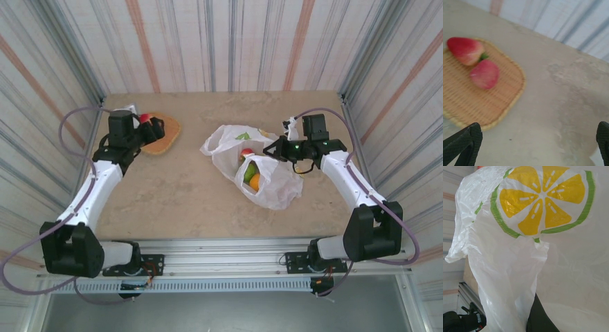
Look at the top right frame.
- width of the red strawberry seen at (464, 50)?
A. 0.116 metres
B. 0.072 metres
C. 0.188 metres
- B.
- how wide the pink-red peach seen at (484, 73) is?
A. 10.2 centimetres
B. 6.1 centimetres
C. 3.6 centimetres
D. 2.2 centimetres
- B.
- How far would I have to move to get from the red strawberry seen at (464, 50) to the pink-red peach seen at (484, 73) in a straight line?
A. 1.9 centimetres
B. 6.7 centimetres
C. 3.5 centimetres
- B.
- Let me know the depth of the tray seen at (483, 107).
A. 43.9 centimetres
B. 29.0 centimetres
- B.
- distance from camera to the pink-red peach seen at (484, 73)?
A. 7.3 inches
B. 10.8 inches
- B.
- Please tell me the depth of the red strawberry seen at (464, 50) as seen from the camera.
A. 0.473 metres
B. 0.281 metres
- B.
